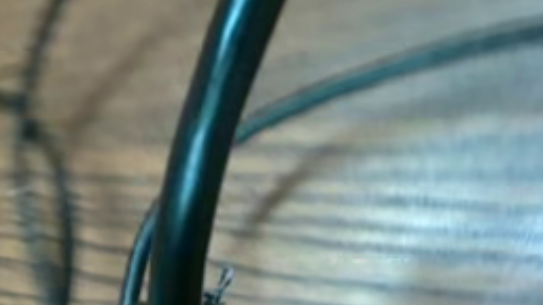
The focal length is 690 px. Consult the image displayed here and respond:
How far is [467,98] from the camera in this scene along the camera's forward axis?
0.609ft

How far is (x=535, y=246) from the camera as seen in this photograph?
17.5 centimetres

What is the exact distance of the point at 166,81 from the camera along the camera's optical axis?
0.221 metres

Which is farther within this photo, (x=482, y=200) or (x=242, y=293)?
(x=242, y=293)

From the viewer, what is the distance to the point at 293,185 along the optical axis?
201mm

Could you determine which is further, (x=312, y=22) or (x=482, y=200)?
(x=312, y=22)

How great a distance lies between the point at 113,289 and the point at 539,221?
125 mm

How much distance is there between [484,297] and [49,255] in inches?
5.38

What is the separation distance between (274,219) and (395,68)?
0.054 m

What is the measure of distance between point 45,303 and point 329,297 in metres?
0.098

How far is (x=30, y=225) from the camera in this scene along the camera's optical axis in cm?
23.5

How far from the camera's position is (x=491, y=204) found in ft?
0.592

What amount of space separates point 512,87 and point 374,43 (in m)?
0.038

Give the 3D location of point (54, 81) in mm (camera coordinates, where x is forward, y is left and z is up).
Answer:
(240, 78, 25)

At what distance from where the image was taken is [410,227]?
0.187 metres

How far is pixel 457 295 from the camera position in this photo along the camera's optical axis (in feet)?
0.593

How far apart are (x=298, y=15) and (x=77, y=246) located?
0.342ft

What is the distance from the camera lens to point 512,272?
0.177 metres

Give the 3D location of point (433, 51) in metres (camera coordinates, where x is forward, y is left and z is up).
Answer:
(0.191, -0.043, 0.028)

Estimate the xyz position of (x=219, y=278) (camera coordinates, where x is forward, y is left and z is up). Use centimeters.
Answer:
(20.5, 1.6, -3.7)
